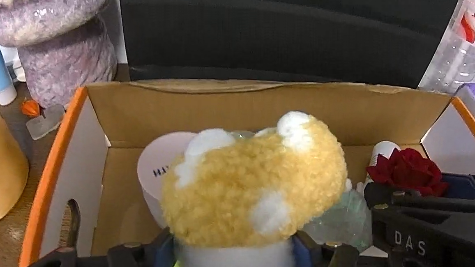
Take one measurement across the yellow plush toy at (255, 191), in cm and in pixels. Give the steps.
Physical size ≈ 4.5 cm
Edge pixels: (244, 138), (266, 244)
Apparent size = √((266 − 244)² + (244 − 138)²) = 108 px
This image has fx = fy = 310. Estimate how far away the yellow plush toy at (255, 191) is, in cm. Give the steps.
Depth = focal length × physical size ÷ apparent size = 310 × 4.5 ÷ 108 = 12.9 cm
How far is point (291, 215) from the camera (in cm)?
12.8
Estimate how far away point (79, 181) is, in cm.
19.2
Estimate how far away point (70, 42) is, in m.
0.246
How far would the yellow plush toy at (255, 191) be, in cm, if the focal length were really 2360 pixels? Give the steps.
Depth = focal length × physical size ÷ apparent size = 2360 × 4.5 ÷ 108 = 98.3 cm
